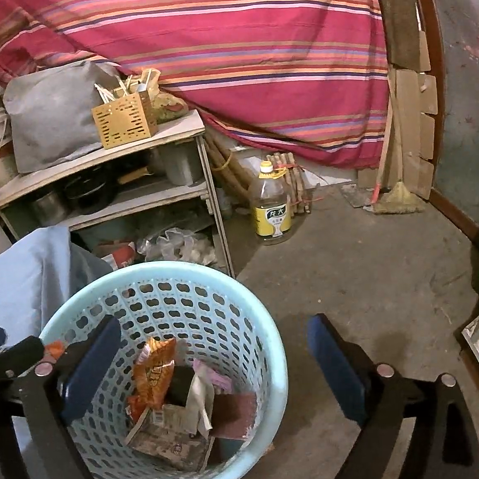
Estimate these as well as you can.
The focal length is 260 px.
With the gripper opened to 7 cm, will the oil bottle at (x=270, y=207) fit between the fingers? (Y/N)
N
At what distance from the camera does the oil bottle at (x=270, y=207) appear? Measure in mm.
939 mm
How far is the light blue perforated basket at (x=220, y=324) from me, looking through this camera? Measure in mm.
295 mm
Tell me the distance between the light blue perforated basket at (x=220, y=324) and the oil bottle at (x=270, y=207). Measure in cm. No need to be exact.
72 cm
